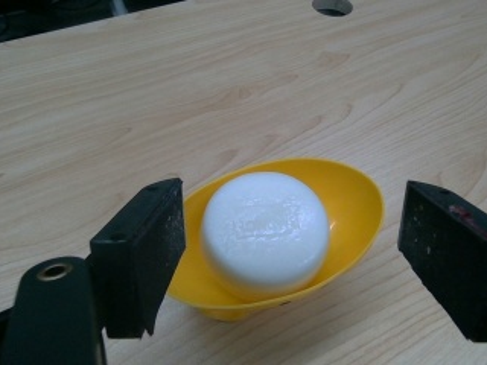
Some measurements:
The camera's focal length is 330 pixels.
1. What does the white soap bar at [265, 225] measure across?
~0.060 m
